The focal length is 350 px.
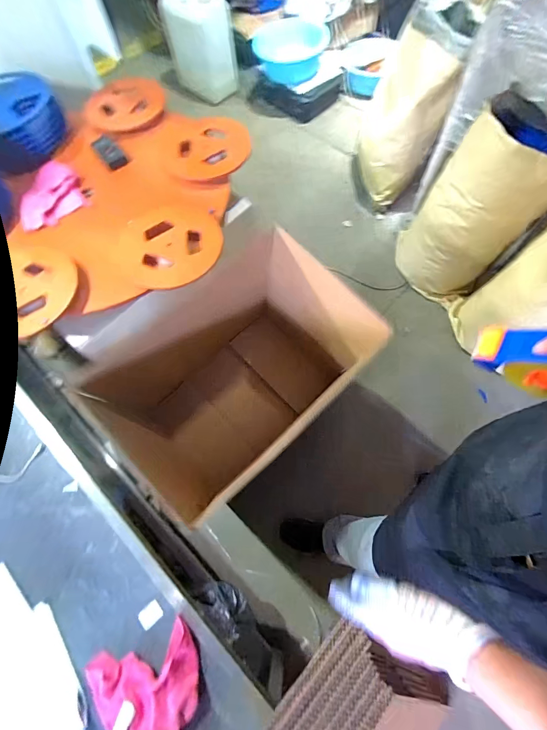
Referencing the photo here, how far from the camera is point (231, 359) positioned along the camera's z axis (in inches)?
46.98

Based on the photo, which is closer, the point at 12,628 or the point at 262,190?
the point at 12,628

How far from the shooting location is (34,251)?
3.017 feet

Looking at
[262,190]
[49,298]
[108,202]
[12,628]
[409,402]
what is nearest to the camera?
[12,628]

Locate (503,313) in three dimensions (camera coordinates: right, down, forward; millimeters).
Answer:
(685, -153, 1027)

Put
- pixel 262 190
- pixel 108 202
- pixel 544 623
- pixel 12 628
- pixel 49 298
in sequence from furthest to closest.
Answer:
pixel 262 190 > pixel 108 202 > pixel 49 298 > pixel 12 628 > pixel 544 623

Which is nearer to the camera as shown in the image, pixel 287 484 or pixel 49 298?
pixel 49 298

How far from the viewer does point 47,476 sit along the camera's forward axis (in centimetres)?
76.8

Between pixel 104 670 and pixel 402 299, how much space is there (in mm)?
1370

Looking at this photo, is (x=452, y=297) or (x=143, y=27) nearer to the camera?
(x=452, y=297)

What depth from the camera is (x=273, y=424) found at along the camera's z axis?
3.932 ft

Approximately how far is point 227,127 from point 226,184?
20.2cm

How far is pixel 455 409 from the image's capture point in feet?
3.865

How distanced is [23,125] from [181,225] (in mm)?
609

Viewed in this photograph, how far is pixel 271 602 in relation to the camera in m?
1.030

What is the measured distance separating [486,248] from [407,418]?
61.9 cm

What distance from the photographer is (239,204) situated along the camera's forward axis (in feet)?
3.590

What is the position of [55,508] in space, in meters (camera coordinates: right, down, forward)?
(-0.467, 0.305, 0.738)

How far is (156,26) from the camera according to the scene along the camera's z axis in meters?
1.917

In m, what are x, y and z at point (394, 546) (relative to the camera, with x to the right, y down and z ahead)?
(0.237, 0.354, 0.675)

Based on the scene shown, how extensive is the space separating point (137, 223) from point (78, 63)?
0.789 m

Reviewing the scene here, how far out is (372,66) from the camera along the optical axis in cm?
171.6

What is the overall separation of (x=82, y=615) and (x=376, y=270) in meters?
1.528
